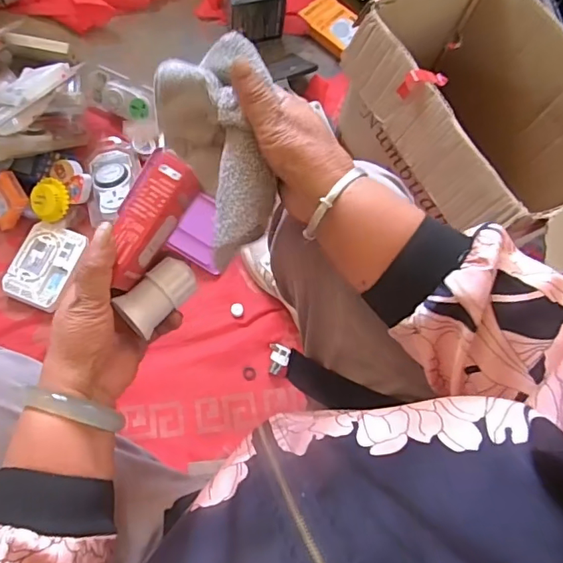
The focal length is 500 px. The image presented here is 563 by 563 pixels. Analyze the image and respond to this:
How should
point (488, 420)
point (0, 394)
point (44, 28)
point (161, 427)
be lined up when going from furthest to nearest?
point (44, 28) → point (161, 427) → point (0, 394) → point (488, 420)

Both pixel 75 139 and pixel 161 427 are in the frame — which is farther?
pixel 75 139

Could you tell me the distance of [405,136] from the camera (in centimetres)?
70.7

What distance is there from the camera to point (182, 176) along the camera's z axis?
34.9cm

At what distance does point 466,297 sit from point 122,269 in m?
0.226

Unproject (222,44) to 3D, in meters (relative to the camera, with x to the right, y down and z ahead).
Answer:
(-0.044, -0.177, 0.357)

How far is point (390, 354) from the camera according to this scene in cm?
40.3

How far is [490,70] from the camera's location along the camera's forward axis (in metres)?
0.836

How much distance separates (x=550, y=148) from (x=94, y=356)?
0.765 metres

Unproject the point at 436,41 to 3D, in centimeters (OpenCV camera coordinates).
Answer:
(27.0, -42.5, 89.1)

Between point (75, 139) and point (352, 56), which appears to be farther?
point (75, 139)

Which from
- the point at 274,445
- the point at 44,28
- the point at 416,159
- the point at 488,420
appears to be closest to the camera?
the point at 488,420

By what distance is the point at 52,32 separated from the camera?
0.976 meters

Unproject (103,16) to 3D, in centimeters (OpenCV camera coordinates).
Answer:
(-38.5, -57.5, 100.8)

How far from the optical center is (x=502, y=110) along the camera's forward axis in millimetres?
853

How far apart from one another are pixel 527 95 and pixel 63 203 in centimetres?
77.8

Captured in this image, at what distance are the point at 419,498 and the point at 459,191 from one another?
1.704 feet

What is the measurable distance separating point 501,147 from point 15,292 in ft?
2.853

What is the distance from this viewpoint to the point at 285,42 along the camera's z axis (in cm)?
105.6

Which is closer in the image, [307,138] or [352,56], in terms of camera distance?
[307,138]

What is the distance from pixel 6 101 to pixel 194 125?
1.880ft

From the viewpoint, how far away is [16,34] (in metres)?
0.926

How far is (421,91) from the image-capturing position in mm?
668
